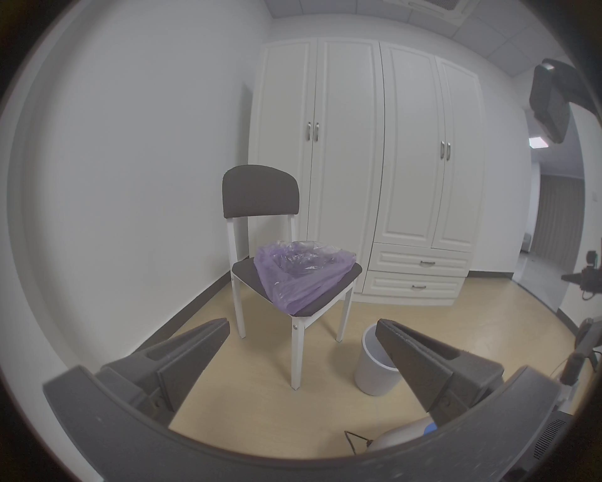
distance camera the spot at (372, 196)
33.4 in

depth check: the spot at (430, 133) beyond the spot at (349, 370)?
yes

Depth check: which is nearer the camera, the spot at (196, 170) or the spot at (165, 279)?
the spot at (165, 279)

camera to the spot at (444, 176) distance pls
28.4 in

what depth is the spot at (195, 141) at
27.9 in

